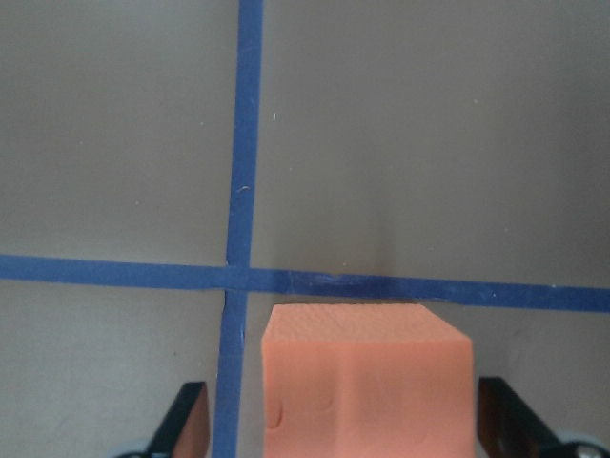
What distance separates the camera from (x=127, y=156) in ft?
0.59

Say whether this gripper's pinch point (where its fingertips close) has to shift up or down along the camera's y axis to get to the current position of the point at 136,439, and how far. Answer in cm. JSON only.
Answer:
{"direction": "down", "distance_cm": 2.7}

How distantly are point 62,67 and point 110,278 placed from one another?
89 millimetres

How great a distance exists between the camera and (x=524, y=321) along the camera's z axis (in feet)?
0.58

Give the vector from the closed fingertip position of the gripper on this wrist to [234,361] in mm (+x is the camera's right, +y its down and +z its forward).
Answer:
(-41, -5, 18)

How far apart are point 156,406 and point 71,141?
0.372 ft

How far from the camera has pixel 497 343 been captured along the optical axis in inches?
7.00

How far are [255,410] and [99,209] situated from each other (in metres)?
0.10

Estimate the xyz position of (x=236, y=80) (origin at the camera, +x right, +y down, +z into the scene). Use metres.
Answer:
(-0.028, -0.061, 0.180)

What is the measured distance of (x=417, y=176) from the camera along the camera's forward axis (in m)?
0.18

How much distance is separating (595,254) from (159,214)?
17.7 cm

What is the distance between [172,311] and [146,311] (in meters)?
0.01

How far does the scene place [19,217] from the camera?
180mm

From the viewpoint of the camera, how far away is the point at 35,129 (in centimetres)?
18.0

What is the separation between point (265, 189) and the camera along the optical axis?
0.588ft

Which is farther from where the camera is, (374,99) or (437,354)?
(374,99)

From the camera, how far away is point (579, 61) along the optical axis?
17.8cm

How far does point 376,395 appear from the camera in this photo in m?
0.12

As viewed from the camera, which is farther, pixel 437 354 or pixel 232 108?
pixel 232 108

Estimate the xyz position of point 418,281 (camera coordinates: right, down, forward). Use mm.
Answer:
(45, 21, 178)

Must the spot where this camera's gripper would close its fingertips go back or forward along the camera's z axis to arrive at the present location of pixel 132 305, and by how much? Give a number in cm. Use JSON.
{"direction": "forward", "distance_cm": 1.9}

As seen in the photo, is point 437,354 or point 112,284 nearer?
point 437,354

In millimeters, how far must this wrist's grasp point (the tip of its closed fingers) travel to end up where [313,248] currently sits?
55

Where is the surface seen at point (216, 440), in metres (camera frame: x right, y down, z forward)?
(-0.023, 0.054, 0.114)

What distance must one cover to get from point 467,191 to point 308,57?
0.08 metres
